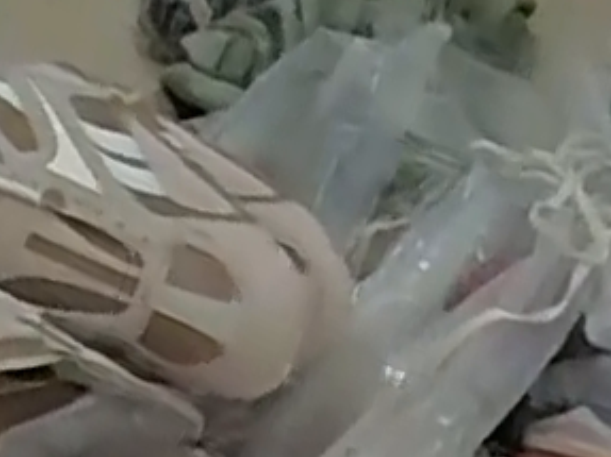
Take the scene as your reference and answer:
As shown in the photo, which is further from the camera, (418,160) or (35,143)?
(418,160)

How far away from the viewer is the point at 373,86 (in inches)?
40.01

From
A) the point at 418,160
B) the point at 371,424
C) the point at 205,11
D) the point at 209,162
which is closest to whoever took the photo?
the point at 371,424

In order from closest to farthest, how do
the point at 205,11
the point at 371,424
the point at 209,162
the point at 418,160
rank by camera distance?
1. the point at 371,424
2. the point at 209,162
3. the point at 418,160
4. the point at 205,11

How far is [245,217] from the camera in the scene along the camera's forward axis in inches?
29.42

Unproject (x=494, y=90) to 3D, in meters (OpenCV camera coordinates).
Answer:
(0.152, -0.112, 1.056)

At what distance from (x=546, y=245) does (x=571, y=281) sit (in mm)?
27

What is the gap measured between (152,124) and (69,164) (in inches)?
2.84

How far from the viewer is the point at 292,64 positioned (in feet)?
3.276

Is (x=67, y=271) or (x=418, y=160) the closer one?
(x=67, y=271)

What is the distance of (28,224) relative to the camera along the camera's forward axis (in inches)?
27.55

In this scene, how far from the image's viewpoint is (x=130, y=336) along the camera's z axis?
0.717 m

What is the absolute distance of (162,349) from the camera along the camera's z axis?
721mm

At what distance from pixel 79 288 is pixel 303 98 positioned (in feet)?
1.165

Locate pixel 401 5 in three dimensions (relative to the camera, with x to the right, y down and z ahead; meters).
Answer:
(0.098, -0.230, 1.330)

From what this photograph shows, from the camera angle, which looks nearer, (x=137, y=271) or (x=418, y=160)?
(x=137, y=271)

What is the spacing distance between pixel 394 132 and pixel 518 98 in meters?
0.115

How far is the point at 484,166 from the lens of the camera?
2.945ft

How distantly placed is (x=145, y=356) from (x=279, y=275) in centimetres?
9.0

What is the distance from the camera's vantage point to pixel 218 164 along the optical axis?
776 mm

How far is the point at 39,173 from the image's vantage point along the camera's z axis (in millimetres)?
700

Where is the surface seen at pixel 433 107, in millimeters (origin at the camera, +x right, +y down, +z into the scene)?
(100, -95, 1021)

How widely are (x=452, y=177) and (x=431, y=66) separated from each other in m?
0.093
